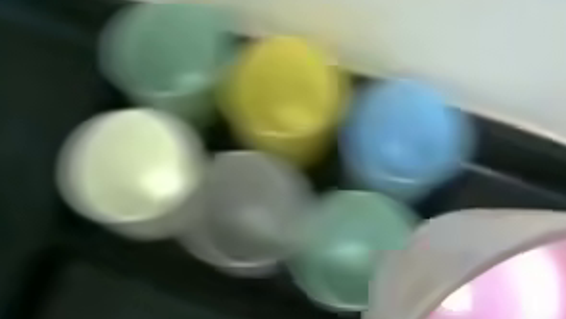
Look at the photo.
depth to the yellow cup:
0.428 m
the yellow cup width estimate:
0.081 m
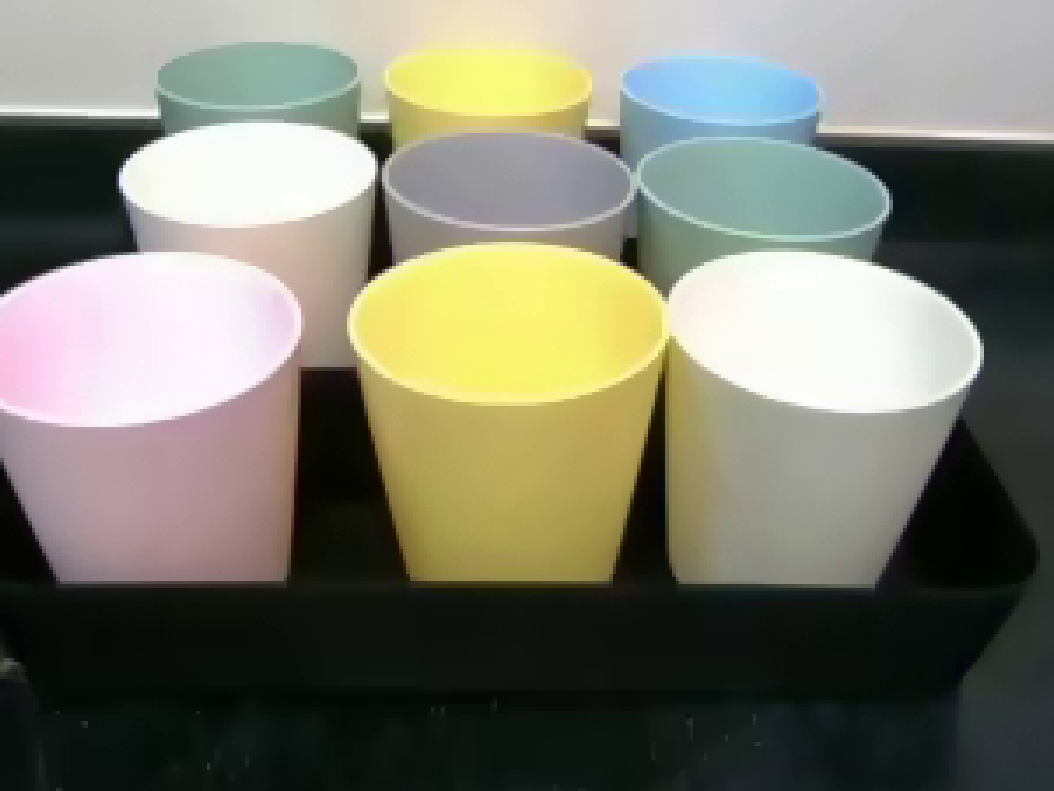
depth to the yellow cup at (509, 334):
0.304 m
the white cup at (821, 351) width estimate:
0.066 m
